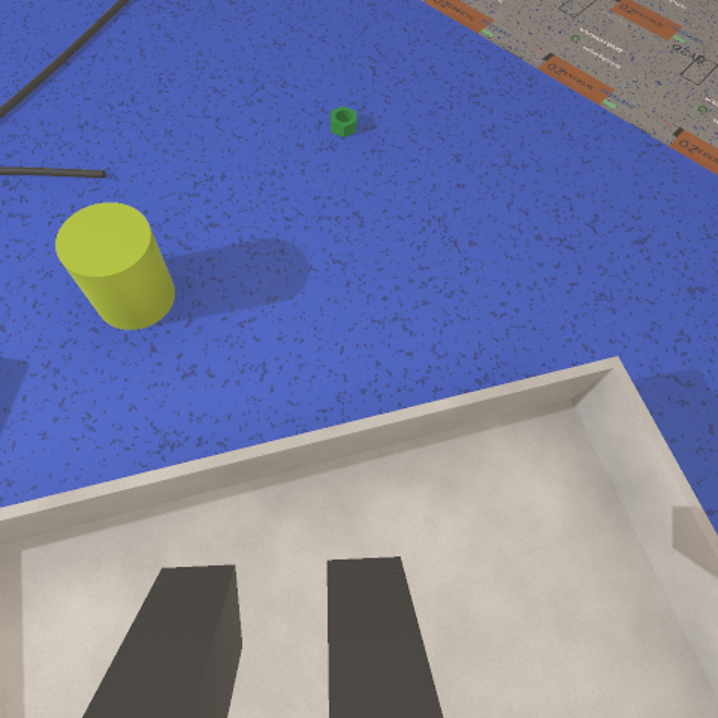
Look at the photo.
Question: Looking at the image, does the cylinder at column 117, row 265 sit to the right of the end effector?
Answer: Nope

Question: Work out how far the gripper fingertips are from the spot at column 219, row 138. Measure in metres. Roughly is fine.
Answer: 0.30 m

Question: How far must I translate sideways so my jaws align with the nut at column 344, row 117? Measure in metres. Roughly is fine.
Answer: Right: 0.02 m

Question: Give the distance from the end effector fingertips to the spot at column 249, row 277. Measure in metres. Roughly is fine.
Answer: 0.21 m

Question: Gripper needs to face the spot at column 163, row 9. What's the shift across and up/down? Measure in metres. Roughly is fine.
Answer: Left: 0.11 m / up: 0.24 m

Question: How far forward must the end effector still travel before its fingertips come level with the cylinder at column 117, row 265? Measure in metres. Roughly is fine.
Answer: 0.14 m

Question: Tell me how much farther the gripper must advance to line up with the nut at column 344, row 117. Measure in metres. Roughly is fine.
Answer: 0.27 m

